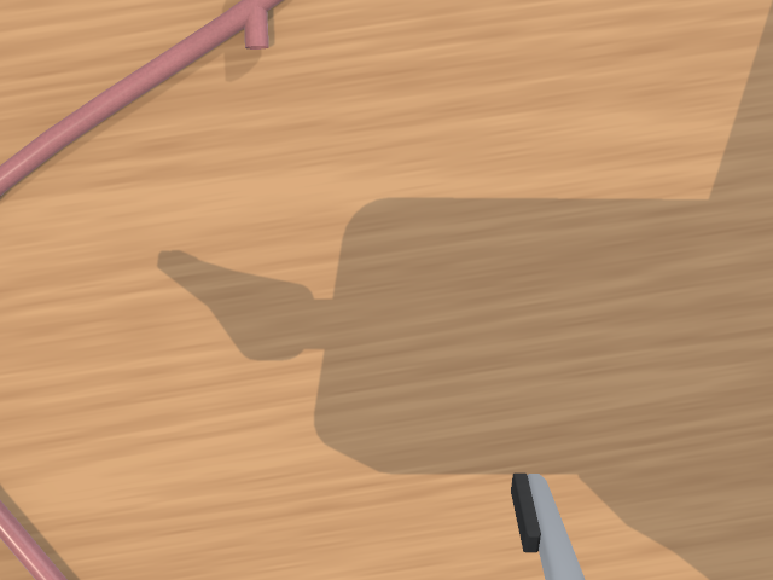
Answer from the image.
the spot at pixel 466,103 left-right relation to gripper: right
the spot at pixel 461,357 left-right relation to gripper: right
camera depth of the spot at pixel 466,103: 24.8 cm
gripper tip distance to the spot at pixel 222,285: 9.8 cm
